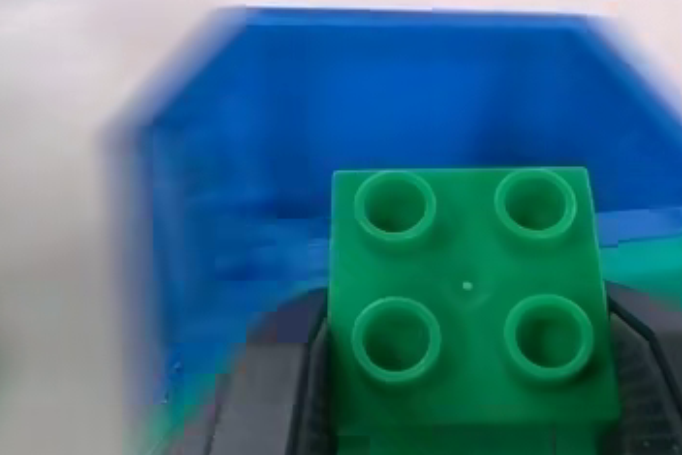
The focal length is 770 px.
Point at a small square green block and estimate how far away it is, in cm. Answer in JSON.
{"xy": [467, 312], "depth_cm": 8.4}
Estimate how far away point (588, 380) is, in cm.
8.0
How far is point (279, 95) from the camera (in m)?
0.258
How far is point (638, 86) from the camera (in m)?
0.261
